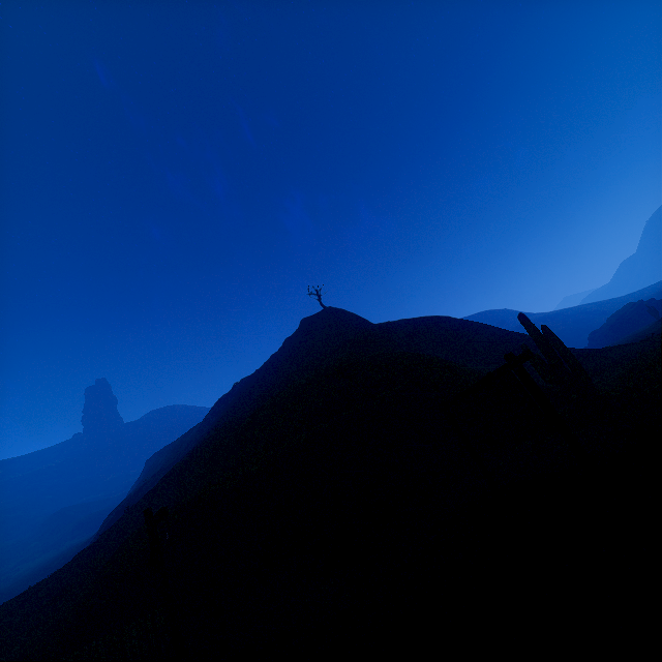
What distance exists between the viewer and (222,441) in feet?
65.2

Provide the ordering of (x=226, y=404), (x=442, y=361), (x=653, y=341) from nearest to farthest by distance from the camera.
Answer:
(x=442, y=361), (x=653, y=341), (x=226, y=404)

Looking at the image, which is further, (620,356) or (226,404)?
(226,404)

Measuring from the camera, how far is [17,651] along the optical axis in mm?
15391

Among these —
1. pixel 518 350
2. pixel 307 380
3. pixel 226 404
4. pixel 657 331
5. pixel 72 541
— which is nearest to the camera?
pixel 307 380

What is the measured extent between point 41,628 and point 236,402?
77.4 feet

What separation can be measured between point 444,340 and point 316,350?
13164 millimetres

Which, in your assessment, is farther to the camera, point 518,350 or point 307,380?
point 518,350

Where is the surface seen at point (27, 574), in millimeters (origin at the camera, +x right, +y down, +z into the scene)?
(-56608, 45421, 61719)

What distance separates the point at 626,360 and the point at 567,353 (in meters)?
11.7

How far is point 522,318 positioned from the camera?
46.2ft

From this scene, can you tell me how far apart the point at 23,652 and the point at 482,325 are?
36.9 meters

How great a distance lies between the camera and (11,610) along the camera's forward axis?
19484 mm

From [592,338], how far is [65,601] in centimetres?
9220

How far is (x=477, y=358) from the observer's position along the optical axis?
27.6 meters

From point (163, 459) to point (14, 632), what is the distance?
42.0 metres

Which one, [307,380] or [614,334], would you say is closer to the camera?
[307,380]

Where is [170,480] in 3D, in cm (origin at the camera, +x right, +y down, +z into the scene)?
(-1152, 1070, 2370)

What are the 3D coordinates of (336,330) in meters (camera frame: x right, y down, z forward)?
(0.64, -0.06, 37.09)

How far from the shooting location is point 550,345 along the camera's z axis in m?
13.5

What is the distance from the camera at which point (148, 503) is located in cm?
2333

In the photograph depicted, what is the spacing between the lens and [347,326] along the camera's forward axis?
3881 cm

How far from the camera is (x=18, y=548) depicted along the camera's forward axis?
77062 millimetres
